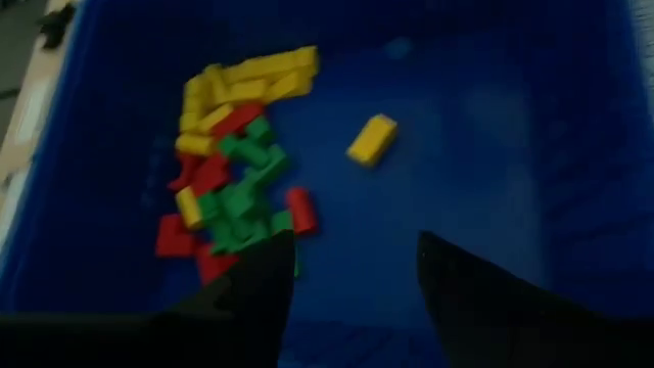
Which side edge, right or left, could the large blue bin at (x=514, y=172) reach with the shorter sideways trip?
Right.

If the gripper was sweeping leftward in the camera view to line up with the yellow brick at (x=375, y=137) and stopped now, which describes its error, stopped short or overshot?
Overshot.

